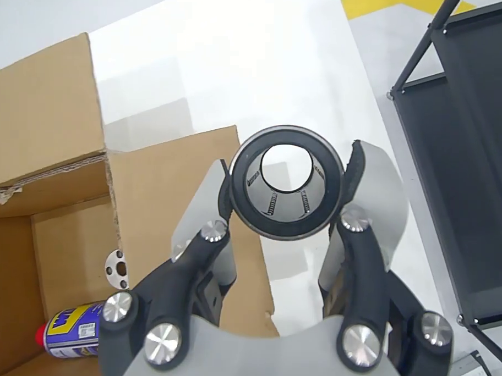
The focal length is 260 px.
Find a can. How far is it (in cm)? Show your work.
Position in the image: (71, 333)
Endpoints: (68, 309), (73, 357)
Apparent size = √((73 - 68)² + (357 - 309)²) = 48 px
Actual size ≈ 6.1 cm
Distance from the camera = focal length × actual size / apparent size = 260 × 6.1 / 48 = 33.0 cm
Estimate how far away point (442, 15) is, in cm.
50.7
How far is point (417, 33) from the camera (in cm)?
100.2
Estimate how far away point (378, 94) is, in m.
1.001
